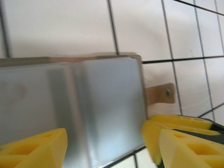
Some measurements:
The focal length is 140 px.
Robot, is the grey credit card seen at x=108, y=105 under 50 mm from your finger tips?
Yep
